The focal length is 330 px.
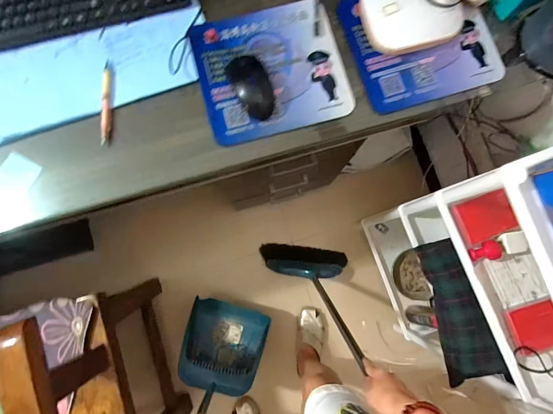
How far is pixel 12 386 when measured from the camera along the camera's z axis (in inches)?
20.39

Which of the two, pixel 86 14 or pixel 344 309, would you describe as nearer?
pixel 86 14

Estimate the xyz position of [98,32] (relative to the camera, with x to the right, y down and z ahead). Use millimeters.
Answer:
(-300, -295, 551)

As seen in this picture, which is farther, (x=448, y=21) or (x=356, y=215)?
(x=356, y=215)

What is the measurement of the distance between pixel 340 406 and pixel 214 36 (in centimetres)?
71.0

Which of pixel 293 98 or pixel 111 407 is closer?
pixel 293 98

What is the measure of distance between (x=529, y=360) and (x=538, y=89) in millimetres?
596

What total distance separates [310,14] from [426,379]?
3.924 ft

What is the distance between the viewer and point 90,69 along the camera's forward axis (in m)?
0.539

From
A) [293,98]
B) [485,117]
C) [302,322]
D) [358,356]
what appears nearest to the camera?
[293,98]

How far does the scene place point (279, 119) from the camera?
0.539 meters

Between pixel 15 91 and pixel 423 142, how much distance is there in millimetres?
1297

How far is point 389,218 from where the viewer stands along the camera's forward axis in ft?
3.877

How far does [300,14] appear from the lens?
566 mm

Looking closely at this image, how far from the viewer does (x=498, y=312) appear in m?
0.634

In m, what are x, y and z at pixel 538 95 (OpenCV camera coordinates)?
(0.611, -0.260, 0.762)

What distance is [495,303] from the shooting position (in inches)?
25.02

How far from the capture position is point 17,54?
1.776 feet

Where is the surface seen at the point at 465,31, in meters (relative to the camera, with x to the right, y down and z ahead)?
(0.329, -0.306, 0.568)

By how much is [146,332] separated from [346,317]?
0.711 metres

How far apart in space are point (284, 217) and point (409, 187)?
19.30 inches

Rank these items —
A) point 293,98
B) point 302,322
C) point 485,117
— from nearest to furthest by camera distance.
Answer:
1. point 293,98
2. point 485,117
3. point 302,322

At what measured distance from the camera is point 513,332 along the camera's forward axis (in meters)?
0.627
